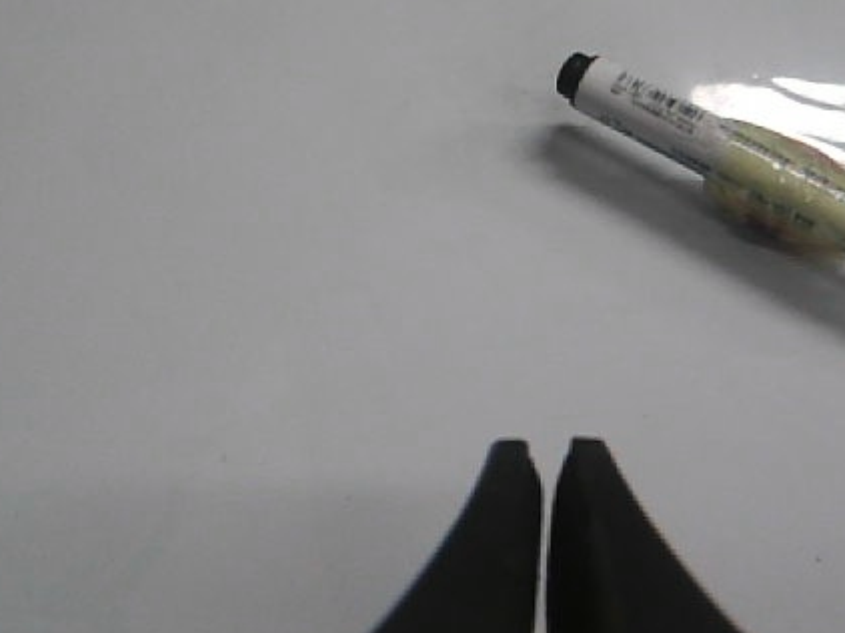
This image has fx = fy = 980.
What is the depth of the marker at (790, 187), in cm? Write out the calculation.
Physical span: about 2.7 cm
Edges: (767, 236), (810, 146)
Span in pixels = sqrt((810 - 767)^2 + (236 - 146)^2) = 100 px
Depth = focal length * physical span / span in pixels = 980 * 2.7 / 100 = 26.5 cm
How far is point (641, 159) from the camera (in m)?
0.285
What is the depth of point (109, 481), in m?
0.250
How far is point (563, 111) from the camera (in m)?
0.292
